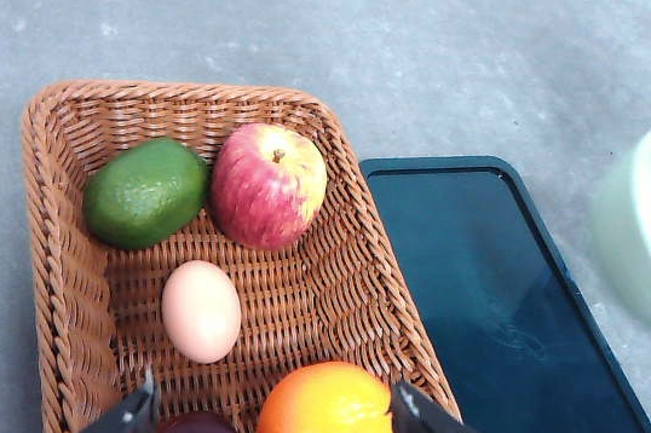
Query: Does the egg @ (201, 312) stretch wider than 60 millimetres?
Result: No.
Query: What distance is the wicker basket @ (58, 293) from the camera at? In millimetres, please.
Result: Approx. 261 millimetres.
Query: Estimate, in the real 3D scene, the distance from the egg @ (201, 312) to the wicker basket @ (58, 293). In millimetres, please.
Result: Approx. 72 millimetres.
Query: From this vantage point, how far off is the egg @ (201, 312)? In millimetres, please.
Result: Approx. 295 millimetres.
